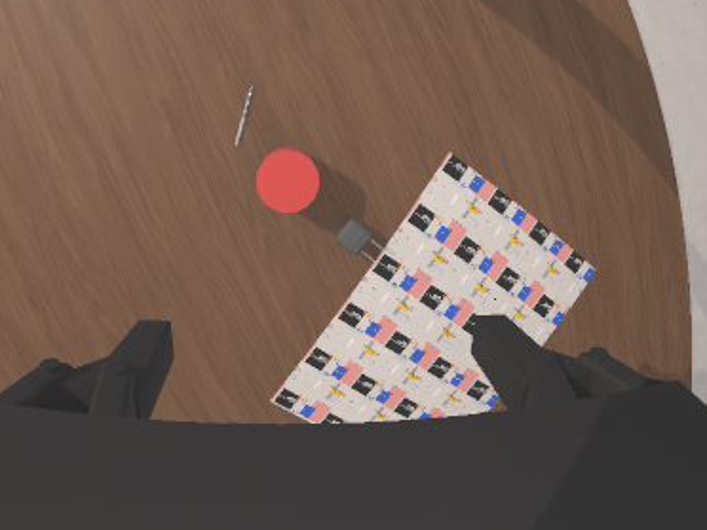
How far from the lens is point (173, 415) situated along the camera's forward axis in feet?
1.582

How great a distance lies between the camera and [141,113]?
39.0 cm

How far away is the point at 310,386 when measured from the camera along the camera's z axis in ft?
1.596

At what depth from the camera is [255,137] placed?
0.409 m

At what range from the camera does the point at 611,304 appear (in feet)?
1.650

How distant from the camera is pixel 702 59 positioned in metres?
1.267

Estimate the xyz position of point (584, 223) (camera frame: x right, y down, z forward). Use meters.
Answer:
(0.236, -0.037, 0.470)

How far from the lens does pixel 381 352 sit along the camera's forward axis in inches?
19.03

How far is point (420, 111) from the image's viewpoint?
16.49 inches

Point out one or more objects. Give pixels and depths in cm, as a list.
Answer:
- cylinder (287,179): 37.7 cm
- plug (354,236): 42.2 cm

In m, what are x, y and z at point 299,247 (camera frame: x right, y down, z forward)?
(-0.048, -0.015, 0.443)
